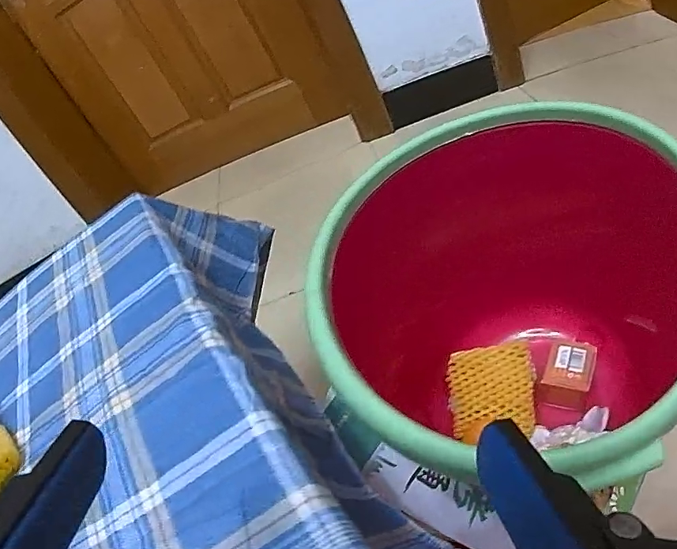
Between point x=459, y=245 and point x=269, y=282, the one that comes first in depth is point x=459, y=245.
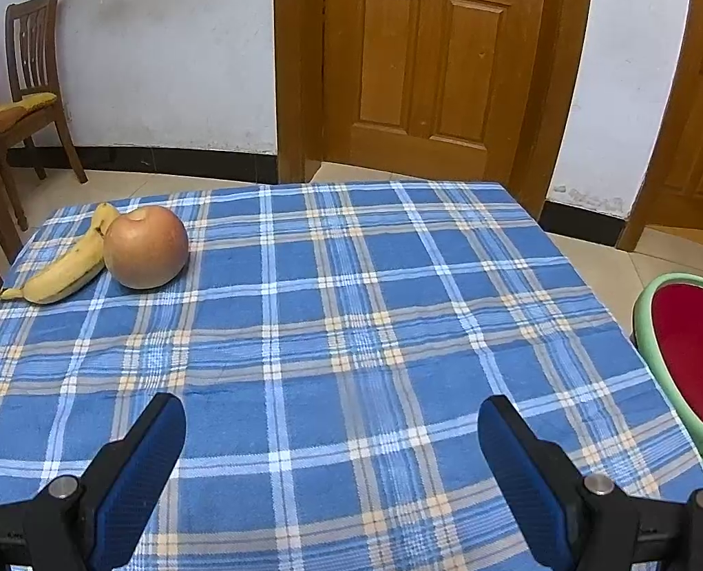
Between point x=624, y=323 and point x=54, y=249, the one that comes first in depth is point x=54, y=249.
